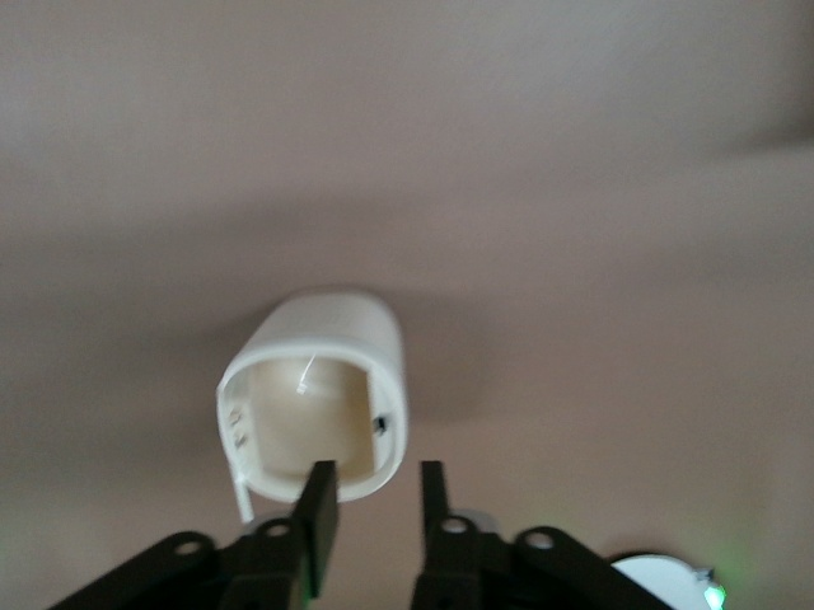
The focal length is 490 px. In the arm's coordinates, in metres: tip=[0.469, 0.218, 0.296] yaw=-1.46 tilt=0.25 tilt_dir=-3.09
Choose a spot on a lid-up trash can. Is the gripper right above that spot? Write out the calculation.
Lid-up trash can: at (312, 393)
Where the gripper would land: (407, 241)
Gap right in the image: about -0.090 m
Gap up in the image: about -0.131 m
Image right, in the arm's axes = (cos(yaw), sin(yaw)) = (cos(-1.46), sin(-1.46)) = (0.111, -0.994)
Image up, in the arm's axes = (-sin(yaw), cos(yaw)) = (0.994, 0.111)
Move = gap right * image right + gap up * image up = -0.090 * (0.111, -0.994) + (-0.131) * (0.994, 0.111) = (-0.140, 0.075) m
New position = tip + move = (0.469, 0.218) + (-0.140, 0.075) = (0.329, 0.293) m
Distance to move = sqrt((-0.140)^2 + 0.075^2) = 0.159 m
Lined up (within 0.02 m)? 0.159 >= 0.02, so no
